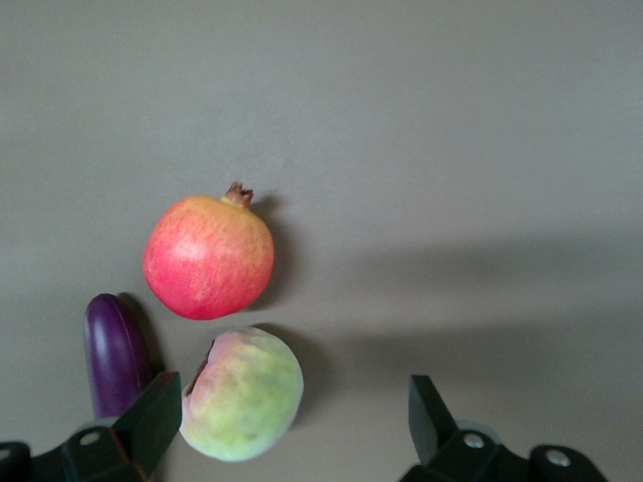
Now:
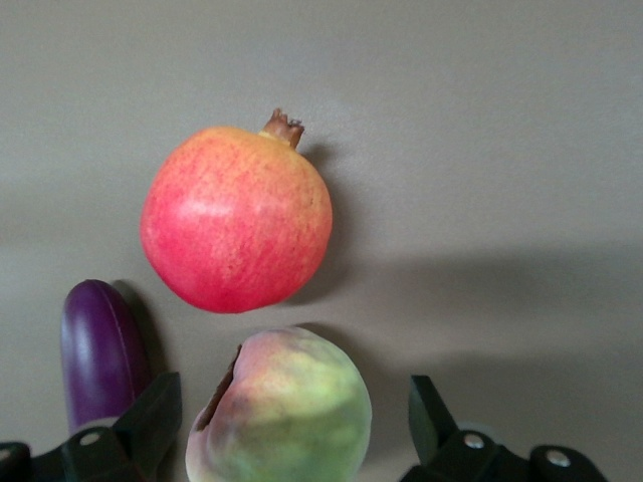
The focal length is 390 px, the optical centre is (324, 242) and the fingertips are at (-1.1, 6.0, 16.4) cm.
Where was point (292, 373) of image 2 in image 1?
[245, 359]
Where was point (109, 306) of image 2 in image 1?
[118, 314]
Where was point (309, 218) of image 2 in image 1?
[254, 259]
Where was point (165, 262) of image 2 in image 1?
[160, 289]
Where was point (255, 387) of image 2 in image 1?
[221, 368]
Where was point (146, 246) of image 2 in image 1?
[147, 278]
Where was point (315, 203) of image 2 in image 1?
[259, 249]
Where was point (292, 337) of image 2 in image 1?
[247, 335]
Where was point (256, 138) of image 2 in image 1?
[219, 205]
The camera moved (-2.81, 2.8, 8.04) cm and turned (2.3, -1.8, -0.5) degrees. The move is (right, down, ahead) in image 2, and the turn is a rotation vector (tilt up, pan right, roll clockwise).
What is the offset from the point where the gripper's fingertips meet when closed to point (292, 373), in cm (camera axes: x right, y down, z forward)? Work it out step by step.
Same point in image 1: (245, 359)
Lens distortion: small
With the camera's turn undone = (245, 359) rotated by (-2.3, 1.8, 0.5) degrees = (256, 375)
Disparity in x = 256 - 292 = -36 px
Pixels from centre = 256 - 324 = -68 px
Depth = (focal length · move right - pixels from centre · move ahead) / disparity = (390 · (-2.81) - (-68) · 8.04) / (-36) = (-1095.9 - (-546.72)) / (-36) = -549.18 / (-36) = 15.3 cm
Right of the camera = (x - centre x) · depth / focal length = (292 - 324) · 15.3 / 390 = -1.3 cm
Down from the camera = (y - centre y) · depth / focal length = (373 - 242) · 15.3 / 390 = 5.1 cm
From the fingertips = (right, down, depth) - fingertips = (-1.3, 5.1, 15.3) - (-1.1, 6.0, 16.4) = (-0.2, -0.9, -1.1) cm
Between the fingers? yes
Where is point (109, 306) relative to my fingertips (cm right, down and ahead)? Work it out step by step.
Same point in image 1: (118, 314)
Lens distortion: small
With the camera's turn undone = (118, 314) rotated by (-2.3, 1.8, 0.5) degrees = (131, 327)
Disparity in x = 131 - 109 = 22 px
Pixels from centre = 131 - 324 = -193 px
Depth = (focal length · move right - pixels from centre · move ahead) / disparity = (390 · (-2.81) - (-193) · 8.04) / 22 = (-1095.9 - (-1551.72)) / 22 = 455.82 / 22 = 20.7 cm
Right of the camera = (x - centre x) · depth / focal length = (109 - 324) · 20.7 / 390 = -11.4 cm
Down from the camera = (y - centre y) · depth / focal length = (306 - 242) · 20.7 / 390 = 3.4 cm
From the fingertips = (right, down, depth) - fingertips = (-11.4, 3.4, 20.7) - (-1.1, 6.0, 16.4) = (-10.3, -2.6, 4.3) cm
Between the fingers? no
